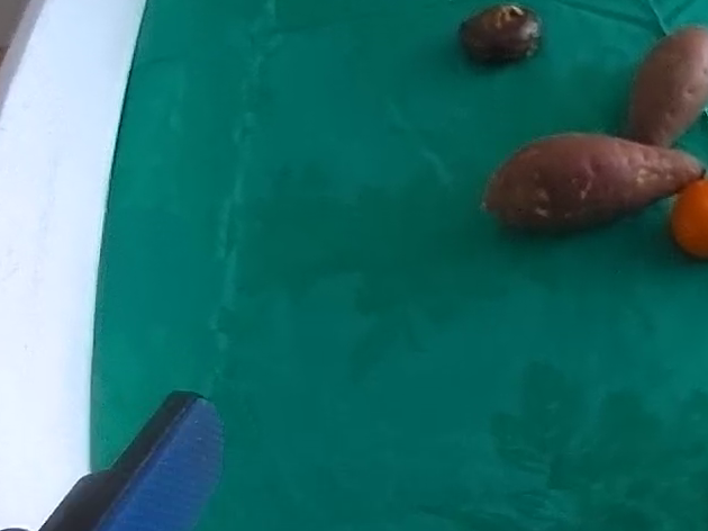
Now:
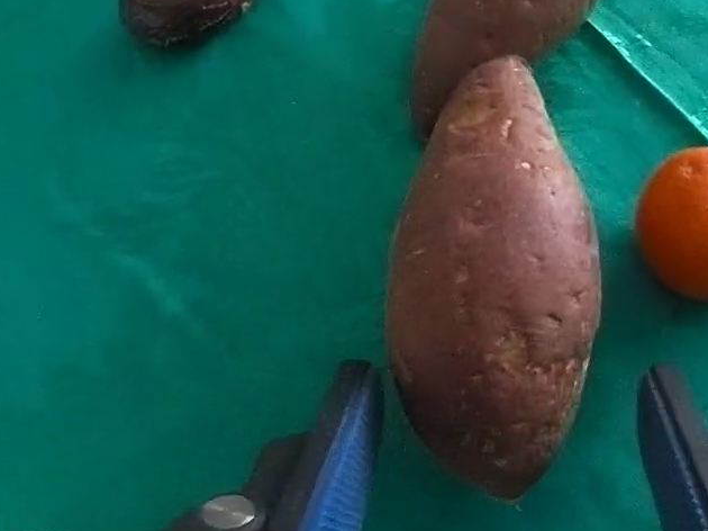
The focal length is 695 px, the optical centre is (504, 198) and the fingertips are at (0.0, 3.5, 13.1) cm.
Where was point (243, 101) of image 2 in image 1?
[513, 102]
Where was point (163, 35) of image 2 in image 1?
[480, 53]
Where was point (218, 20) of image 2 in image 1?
[512, 56]
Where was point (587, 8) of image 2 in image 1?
[703, 104]
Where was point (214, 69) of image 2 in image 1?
[503, 80]
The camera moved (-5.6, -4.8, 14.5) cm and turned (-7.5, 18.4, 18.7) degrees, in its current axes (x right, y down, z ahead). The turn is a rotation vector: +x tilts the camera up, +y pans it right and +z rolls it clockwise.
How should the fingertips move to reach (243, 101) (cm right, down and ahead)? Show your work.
Same point in image 1: (513, 102)
Lens distortion: noticeable, but triangulation still works here
Without the rotation = (513, 102) rotated by (7.5, -18.4, -18.7) degrees = (233, 40)
Shift in y = 40 − 101 = -61 px
Pixels from centre = 40 − 198 = -158 px
Depth = (focal length × move down − pixels from centre × move ahead) / shift = (695 × (-4.8) − (-158) × 14.5) / (-61) = (-3336 − (-2291)) / (-61) = -1045 / (-61) = 17.1 cm
Right of the camera ≈ -6.8 cm
Down from the camera ≈ -2.5 cm
From the fingertips = (right, down, depth) − fingertips = (-6.8, -2.5, 17.1) − (0.0, 3.5, 13.1) = (-6.8, -6.0, 4.0) cm
If I closed now, would that point be between the fingertips? no
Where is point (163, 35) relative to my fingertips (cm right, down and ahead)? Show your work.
Same point in image 1: (480, 53)
Lens distortion: too large to triangulate
Estimated depth ≈ 18.0 cm
Right of the camera ≈ -9.9 cm
Down from the camera ≈ -4.7 cm
From the fingertips = (right, down, depth) − fingertips = (-9.9, -4.7, 18.0) − (0.0, 3.5, 13.1) = (-9.9, -8.2, 4.9) cm
If I closed now, would that point be between the fingertips? no
